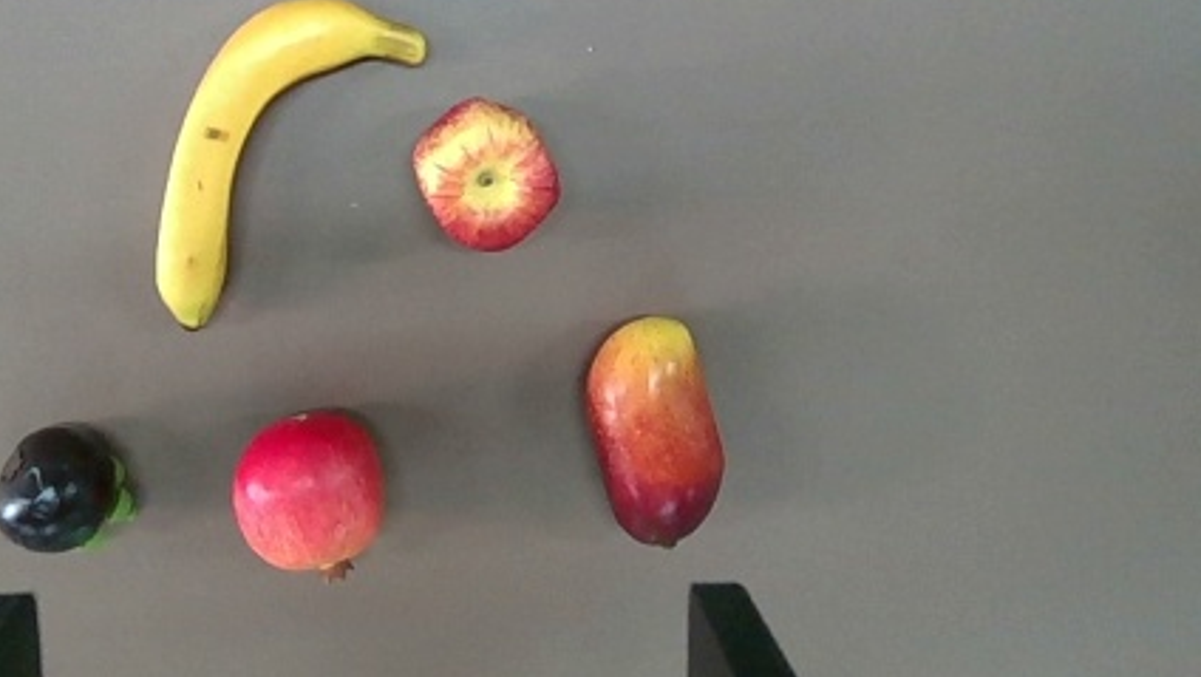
Please report the distance between the lens and the long yellow banana.
0.527 m
Would you mind estimating how wide the apple at pixel (x=485, y=177) is?
0.061 m
Depth of the apple at pixel (x=485, y=177) from the viewer?
0.512 m
